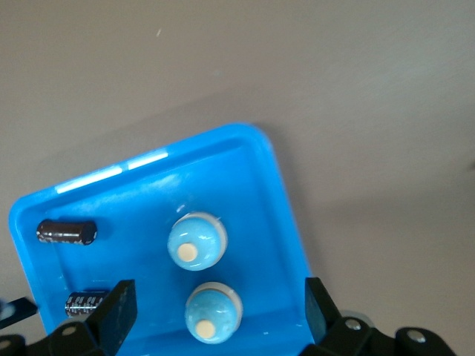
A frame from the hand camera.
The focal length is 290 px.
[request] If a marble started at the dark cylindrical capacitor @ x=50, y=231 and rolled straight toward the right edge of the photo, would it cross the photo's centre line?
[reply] yes
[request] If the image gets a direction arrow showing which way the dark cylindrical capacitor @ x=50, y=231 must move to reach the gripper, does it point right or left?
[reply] right
